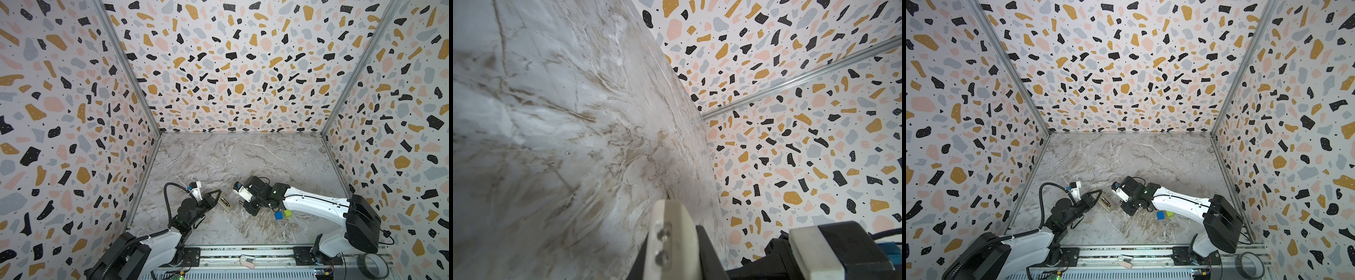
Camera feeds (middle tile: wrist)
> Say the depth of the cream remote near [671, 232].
0.063 m
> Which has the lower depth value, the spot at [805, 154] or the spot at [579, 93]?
the spot at [579, 93]
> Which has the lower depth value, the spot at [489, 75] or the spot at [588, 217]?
the spot at [489, 75]
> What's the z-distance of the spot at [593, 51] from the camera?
0.225 m
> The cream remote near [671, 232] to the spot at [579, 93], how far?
0.188 m
